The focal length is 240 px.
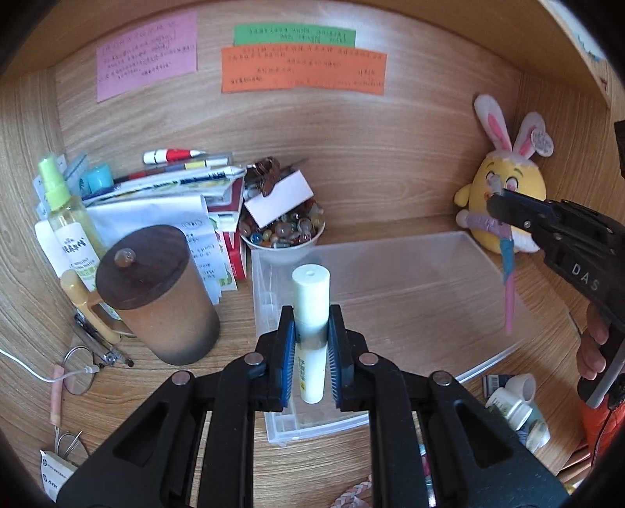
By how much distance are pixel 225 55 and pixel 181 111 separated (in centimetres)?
8.8

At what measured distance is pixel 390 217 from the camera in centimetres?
40.4

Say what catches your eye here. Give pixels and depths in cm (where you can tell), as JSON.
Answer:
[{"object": "clear bin", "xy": [410, 274]}, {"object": "white tube", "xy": [311, 297], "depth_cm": 9.8}]

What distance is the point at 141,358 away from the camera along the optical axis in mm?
196

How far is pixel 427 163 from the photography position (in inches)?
13.82

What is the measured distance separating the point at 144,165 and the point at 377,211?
362mm

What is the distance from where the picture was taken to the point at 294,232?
27.4 cm

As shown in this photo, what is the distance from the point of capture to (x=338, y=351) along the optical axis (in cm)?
8.1

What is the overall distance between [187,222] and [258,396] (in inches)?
6.86

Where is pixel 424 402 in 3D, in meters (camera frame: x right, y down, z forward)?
(0.036, 0.048, 0.060)

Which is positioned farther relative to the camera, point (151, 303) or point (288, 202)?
point (288, 202)

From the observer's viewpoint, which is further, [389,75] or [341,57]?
[389,75]

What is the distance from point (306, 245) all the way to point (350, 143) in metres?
0.160

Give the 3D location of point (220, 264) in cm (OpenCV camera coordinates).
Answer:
(-10.3, 1.2, 25.1)

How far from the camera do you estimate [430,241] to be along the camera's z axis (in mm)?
256

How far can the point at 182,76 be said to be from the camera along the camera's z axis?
195mm

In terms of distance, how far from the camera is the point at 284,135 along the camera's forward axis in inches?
11.09
